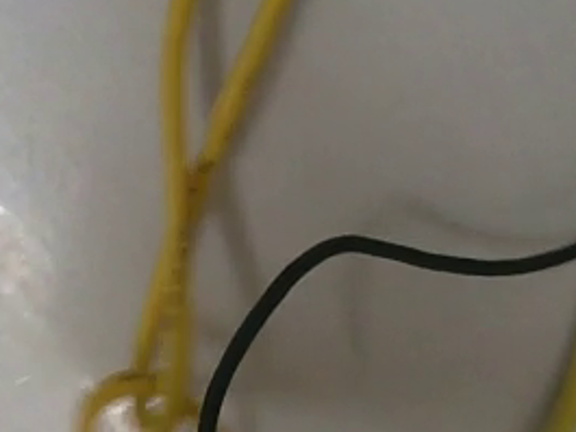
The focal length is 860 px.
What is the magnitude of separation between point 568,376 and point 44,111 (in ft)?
0.227

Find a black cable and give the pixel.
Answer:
(459,265)

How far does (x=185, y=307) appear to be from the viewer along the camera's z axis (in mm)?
101

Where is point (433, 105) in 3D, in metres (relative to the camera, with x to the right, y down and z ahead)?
(0.016, -0.012, 0.095)

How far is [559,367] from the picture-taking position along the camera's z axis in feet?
0.348

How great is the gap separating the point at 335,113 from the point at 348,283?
2.0 cm

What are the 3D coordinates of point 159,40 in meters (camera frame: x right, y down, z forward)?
(-0.014, -0.019, 0.092)

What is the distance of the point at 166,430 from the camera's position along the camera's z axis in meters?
0.106

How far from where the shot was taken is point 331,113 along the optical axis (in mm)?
95

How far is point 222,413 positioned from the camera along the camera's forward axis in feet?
0.349

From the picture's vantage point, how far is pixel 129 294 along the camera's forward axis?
0.101 meters

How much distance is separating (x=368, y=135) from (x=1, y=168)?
42mm

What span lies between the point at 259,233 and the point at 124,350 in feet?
0.074

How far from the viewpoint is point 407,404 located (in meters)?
0.107

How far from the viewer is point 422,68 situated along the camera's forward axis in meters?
0.094
